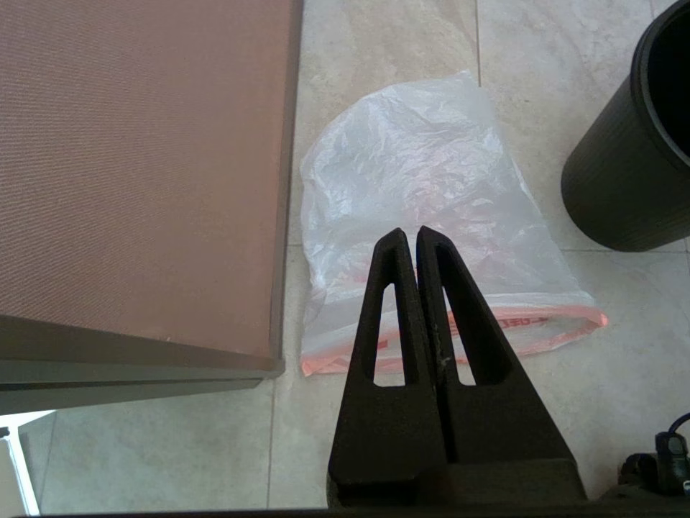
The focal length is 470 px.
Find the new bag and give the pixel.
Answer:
(428, 208)

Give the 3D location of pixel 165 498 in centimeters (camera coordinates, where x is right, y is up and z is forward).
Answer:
(-24.1, -32.3, 63.4)

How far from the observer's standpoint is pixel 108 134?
27.0cm

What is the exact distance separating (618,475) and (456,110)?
0.572m

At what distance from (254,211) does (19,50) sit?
1.141ft

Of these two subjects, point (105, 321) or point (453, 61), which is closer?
point (105, 321)

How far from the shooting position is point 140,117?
302 millimetres

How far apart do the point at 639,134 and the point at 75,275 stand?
0.506 meters

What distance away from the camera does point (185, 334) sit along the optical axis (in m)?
0.369

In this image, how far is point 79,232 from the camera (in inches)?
9.70

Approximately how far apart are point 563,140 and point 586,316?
0.293 metres

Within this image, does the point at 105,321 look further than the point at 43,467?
No

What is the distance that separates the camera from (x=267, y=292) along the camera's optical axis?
2.012 ft

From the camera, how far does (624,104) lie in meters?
0.476

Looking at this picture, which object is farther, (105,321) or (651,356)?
(651,356)

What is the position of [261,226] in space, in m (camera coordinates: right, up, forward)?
(-0.102, 0.040, 0.580)

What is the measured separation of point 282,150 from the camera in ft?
2.230

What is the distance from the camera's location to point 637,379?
627 millimetres
